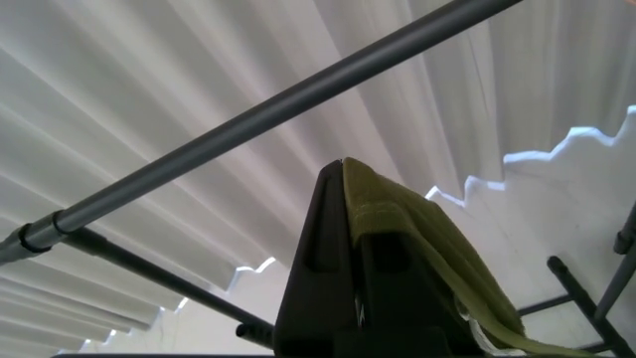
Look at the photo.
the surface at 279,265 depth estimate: 159.6 cm
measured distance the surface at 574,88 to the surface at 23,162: 184.4 cm
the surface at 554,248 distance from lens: 112.0 cm
